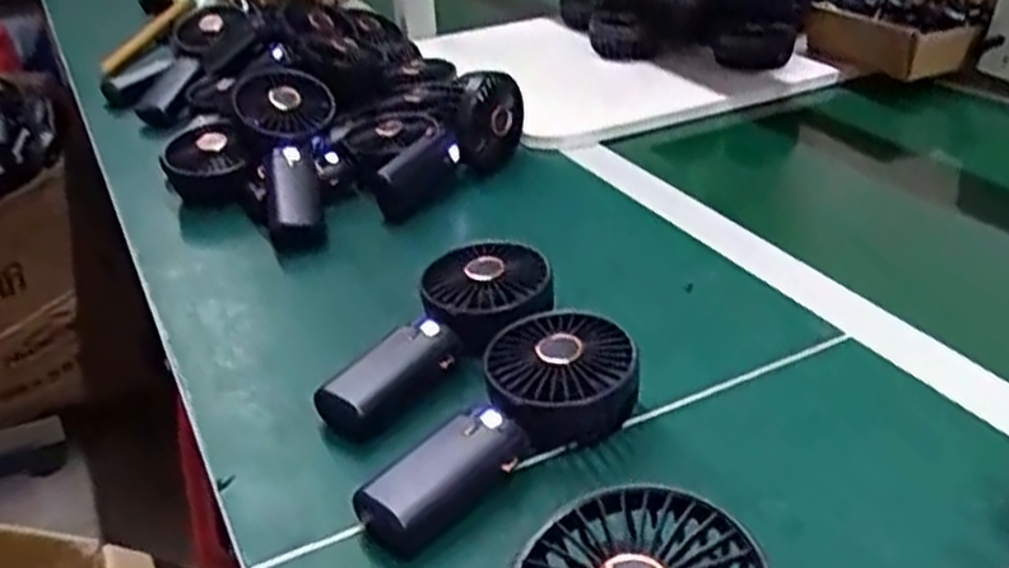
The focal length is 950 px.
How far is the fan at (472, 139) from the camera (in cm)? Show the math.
Edge pixels: (513, 79), (388, 223)
Real size ≈ 17.3 cm
Size in pixels = sqrt((513 - 388)^2 + (223 - 79)^2) = 191 px
Distance = focal length * real size / size in pixels = 950 * 17.3 / 191 = 86.0 cm
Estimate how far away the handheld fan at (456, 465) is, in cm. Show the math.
Edge pixels: (353, 508), (630, 336)
Real size ≈ 18.3 cm
Size in pixels = sqrt((630 - 353)^2 + (508 - 336)^2) = 326 px
Distance = focal length * real size / size in pixels = 950 * 18.3 / 326 = 53.3 cm
